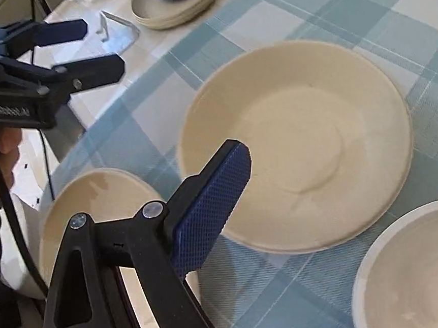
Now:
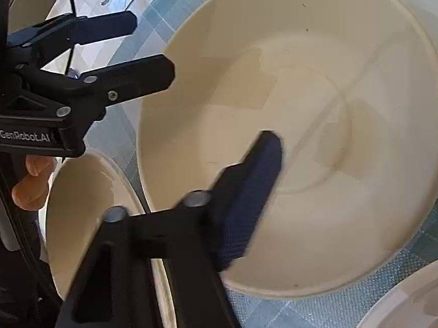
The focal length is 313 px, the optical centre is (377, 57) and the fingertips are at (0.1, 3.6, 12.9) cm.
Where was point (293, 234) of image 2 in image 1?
[296, 220]
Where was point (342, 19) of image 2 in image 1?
[338, 78]
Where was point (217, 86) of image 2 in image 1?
[238, 122]
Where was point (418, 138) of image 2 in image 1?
[390, 151]
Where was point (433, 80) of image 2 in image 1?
[399, 117]
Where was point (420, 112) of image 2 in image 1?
[392, 136]
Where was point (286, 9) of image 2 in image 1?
[298, 69]
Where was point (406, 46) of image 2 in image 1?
[382, 97]
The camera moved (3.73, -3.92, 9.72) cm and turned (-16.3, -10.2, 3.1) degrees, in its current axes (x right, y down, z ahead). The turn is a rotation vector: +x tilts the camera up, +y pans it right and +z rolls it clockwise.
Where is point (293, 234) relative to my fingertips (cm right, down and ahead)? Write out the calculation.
Same point in image 1: (296, 220)
Lens distortion: noticeable, but triangulation still works here
Corrected for the turn = (296, 220) rotated by (16.3, 10.2, -3.1) degrees = (364, 118)
Shift in y = 118 - 234 = -116 px
Pixels from centre = 118 - 57 = 61 px
Depth = (focal length * move down - pixels from centre * move ahead) / shift = (313 * (-3.92) - 61 * 9.72) / (-116) = (-1226.96 - 592.92) / (-116) = -1819.88 / (-116) = 15.7 cm
Right of the camera: about -4.9 cm
Down from the camera: about 10.4 cm
Offset = (right, down, depth) - fingertips = (-4.9, 10.4, 15.7) - (0.1, 3.6, 12.9) = (-5.0, 6.8, 2.8) cm
Between the fingers? no
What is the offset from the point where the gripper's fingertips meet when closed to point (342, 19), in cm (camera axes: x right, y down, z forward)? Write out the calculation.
Same point in image 1: (338, 78)
Lens distortion: small
Corrected for the turn = (338, 78) rotated by (16.3, 10.2, -3.1) degrees = (393, -12)
Shift in x = 393 - 342 = 51 px
Pixels from centre = 393 - 377 = 16 px
Depth = (focal length * move right - pixels from centre * move ahead) / shift = (313 * 3.73 - 16 * 9.72) / 51 = (1167.49 - 155.52) / 51 = 1011.97 / 51 = 19.8 cm
Right of the camera = (x - centre x) * depth / focal length = (342 - 377) * 19.8 / 313 = -2.2 cm
Down from the camera = (y - centre y) * depth / focal length = (19 - 57) * 19.8 / 313 = -2.4 cm
Offset = (right, down, depth) - fingertips = (-2.2, -2.4, 19.8) - (0.1, 3.6, 12.9) = (-2.3, -6.0, 6.9) cm
Between the fingers? no
